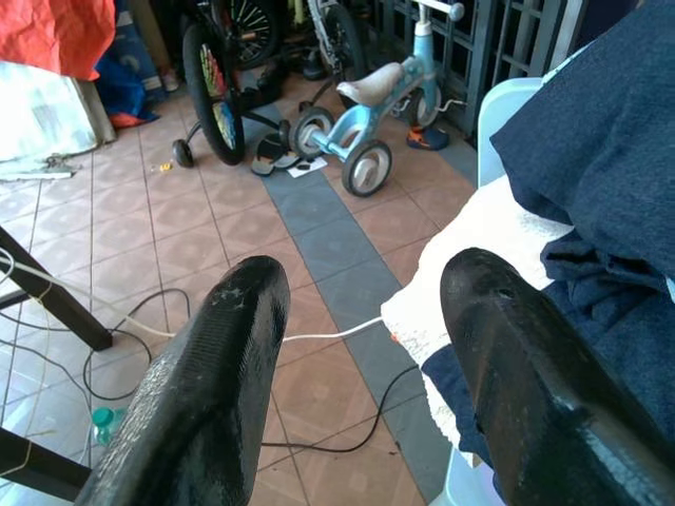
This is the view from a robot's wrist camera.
<question>Tell me the distance from the viewpoint to the spot at pixel (212, 52). In cm, please. Roughly is fine. Reply in plain English.</question>
<answer>Relative to the camera, the spot at pixel (212, 52) sits at a depth of 142 cm.</answer>
<question>depth from camera for the spot at pixel (223, 135)
In cm, please. Roughly is fine. Reply in plain English.</question>
<answer>The distance from the camera to the spot at pixel (223, 135) is 132 cm.</answer>
<question>Tell me how far into the scene the spot at pixel (335, 203) sits, measured from the camera. In cm, please. Roughly is fine. Reply in plain English.</question>
<answer>The distance between the camera and the spot at pixel (335, 203) comes out to 133 cm.</answer>
<question>How far does the camera sit from the spot at pixel (377, 411)? In cm, please. Roughly is fine. Reply in plain English.</question>
<answer>Along the camera's viewing axis, the spot at pixel (377, 411) is 90 cm out.</answer>
<question>How far into the scene is the spot at pixel (291, 232), counting from the camera? In cm, please. Roughly is fine. Reply in plain English.</question>
<answer>The distance from the camera to the spot at pixel (291, 232) is 127 cm.</answer>
<question>What's the depth to the spot at pixel (160, 252)? In cm, please. Roughly is fine. Reply in plain English.</question>
<answer>The distance between the camera and the spot at pixel (160, 252) comes out to 128 cm.</answer>
